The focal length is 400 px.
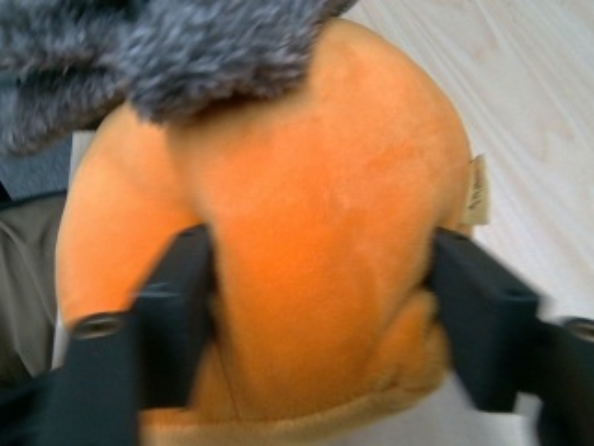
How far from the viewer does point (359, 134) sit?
87 millimetres

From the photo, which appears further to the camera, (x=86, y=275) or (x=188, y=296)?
(x=86, y=275)

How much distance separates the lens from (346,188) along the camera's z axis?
0.085 metres

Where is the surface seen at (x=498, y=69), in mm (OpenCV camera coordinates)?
(118, -90, 242)

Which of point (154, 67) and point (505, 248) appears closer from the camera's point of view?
point (154, 67)

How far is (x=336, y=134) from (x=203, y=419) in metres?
0.066

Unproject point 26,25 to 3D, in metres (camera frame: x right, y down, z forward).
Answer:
(-0.073, -0.053, 0.104)

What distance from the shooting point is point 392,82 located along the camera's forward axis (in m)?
0.092

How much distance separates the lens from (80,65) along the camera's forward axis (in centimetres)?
11.3

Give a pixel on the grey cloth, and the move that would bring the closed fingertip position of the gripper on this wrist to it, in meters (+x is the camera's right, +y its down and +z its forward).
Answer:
(164, 47), offset (-0.030, -0.042, -0.033)

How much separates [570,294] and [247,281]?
151 mm

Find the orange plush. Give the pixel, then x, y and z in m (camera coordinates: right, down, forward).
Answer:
(322, 186), at (0.005, -0.008, 0.084)

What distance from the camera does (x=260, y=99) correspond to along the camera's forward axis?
0.288 feet

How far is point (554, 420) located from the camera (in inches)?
2.55

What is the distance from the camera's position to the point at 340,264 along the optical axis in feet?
0.270

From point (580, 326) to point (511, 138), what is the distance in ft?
0.559

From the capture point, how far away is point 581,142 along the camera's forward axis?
212mm

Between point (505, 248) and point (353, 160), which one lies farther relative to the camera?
point (505, 248)

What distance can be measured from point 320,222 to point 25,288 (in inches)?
10.27
